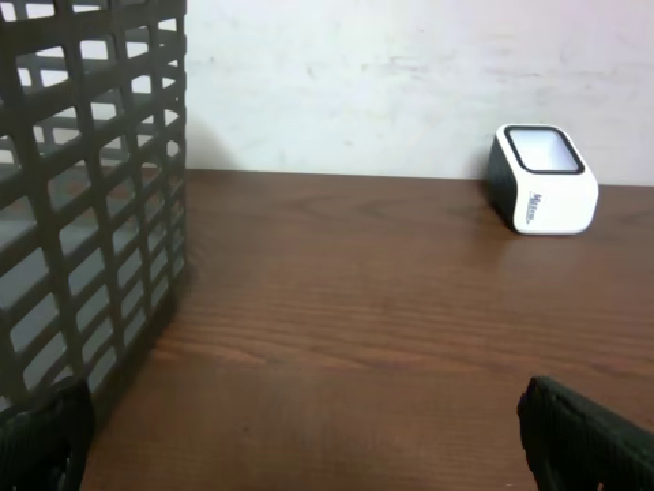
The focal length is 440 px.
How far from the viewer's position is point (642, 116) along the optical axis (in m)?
0.577

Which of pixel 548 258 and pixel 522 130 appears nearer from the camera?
pixel 548 258

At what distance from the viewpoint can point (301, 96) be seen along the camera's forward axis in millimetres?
566

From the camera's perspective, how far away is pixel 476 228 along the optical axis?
50.9 centimetres

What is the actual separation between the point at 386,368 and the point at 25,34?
28.4 centimetres

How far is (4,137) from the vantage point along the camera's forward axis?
0.143 meters

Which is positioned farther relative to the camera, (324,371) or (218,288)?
(218,288)

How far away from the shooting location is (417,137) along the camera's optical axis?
23.37 inches

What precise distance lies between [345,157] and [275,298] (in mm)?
286

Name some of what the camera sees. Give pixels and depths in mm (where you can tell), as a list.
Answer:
- large dark grey mesh basket [0,205]
- white scanner [541,180]: 474 mm

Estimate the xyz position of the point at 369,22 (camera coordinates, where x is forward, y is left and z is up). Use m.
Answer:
(0.519, -0.050, 0.261)

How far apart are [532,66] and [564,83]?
4.9 centimetres

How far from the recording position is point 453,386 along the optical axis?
314 mm

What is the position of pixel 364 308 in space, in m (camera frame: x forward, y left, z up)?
(0.382, -0.031, -0.054)

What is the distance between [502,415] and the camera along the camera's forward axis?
29.7 centimetres

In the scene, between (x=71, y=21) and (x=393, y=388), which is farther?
(x=393, y=388)

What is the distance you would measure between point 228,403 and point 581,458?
0.250 meters

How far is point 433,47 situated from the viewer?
0.533m
